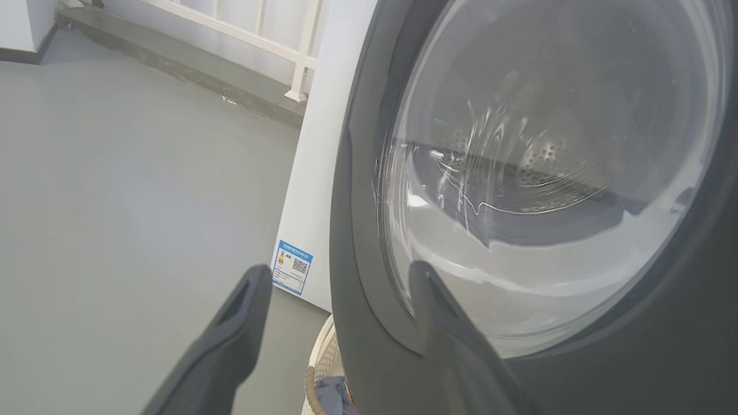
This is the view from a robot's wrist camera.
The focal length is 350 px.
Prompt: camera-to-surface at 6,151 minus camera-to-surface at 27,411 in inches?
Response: around 12.3 in

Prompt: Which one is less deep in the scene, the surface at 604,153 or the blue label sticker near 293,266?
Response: the surface at 604,153

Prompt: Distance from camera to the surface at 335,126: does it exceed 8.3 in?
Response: yes

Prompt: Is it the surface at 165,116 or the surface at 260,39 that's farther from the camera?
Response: the surface at 260,39

